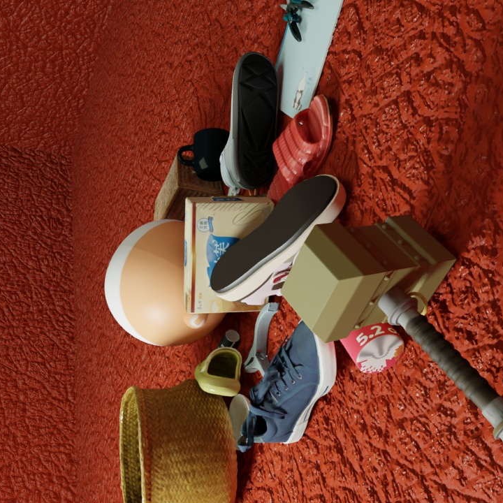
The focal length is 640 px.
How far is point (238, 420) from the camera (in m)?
1.20
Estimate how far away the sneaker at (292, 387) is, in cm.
96.3
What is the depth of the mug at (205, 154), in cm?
141.4
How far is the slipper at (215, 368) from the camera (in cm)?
122.3
